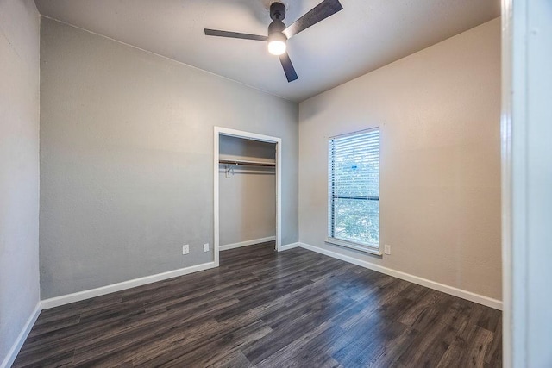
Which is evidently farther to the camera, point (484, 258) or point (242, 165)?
point (242, 165)

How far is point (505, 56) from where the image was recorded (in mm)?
392

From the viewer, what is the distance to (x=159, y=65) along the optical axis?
2746 millimetres

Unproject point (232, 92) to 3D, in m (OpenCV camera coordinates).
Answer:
(-0.66, -1.39, 3.36)

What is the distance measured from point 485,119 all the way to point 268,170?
3350mm

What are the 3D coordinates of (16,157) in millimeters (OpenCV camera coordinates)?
(-1890, -195, 1611)

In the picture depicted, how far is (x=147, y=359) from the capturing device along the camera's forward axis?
151cm

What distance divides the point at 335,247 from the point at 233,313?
2044 mm

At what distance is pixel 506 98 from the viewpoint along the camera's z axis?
0.39 m

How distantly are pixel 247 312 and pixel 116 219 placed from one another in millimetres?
1764

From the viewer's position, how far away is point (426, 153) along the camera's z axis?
2.56 meters

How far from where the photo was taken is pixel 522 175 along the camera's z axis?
0.37 metres

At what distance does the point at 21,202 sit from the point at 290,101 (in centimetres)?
367

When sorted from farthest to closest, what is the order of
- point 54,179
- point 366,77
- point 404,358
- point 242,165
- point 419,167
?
point 242,165
point 366,77
point 419,167
point 54,179
point 404,358

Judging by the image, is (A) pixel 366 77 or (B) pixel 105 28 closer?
(B) pixel 105 28

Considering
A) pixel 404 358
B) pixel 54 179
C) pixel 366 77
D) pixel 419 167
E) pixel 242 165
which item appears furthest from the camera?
pixel 242 165

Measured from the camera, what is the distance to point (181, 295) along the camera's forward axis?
2.38 metres

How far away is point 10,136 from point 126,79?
1.34m

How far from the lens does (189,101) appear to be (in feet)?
9.71

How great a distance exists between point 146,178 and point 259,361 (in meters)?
2.24

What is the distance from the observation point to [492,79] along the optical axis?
2.11m

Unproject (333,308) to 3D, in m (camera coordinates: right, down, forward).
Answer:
(0.55, 1.19, 2.12)

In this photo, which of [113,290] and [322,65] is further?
[322,65]
